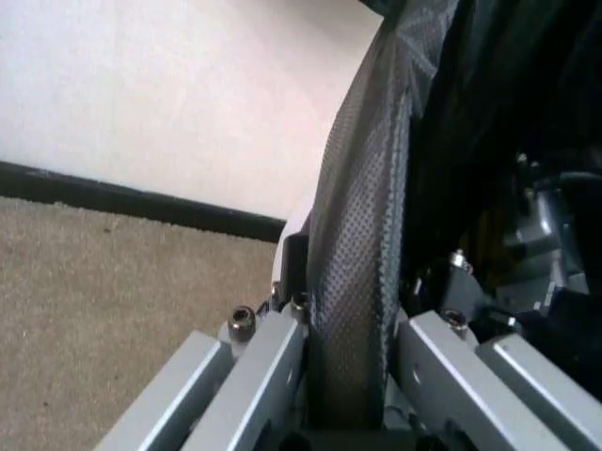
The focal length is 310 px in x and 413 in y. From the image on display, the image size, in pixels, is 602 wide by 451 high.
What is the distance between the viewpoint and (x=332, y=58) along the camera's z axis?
0.450 metres

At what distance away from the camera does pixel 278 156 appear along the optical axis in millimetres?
548

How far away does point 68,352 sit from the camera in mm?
409

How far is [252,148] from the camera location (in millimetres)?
527

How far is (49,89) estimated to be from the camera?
39.6 centimetres

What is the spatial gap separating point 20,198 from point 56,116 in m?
0.143

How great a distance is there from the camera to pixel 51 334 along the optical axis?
410mm

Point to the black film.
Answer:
(353, 283)

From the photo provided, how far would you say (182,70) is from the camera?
16.47 inches

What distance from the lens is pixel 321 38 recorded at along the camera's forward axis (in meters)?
0.428

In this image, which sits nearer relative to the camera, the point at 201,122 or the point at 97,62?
the point at 97,62

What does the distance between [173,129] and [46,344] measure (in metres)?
0.281

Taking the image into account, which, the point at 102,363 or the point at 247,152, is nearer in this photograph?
the point at 102,363

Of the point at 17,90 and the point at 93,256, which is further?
the point at 93,256

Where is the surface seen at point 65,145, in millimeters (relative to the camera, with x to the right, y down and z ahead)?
(-347, -92, 448)

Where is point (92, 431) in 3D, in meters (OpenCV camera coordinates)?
(-0.259, 0.193, 0.379)

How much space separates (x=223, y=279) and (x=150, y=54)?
309mm

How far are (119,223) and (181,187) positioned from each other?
4.55 inches
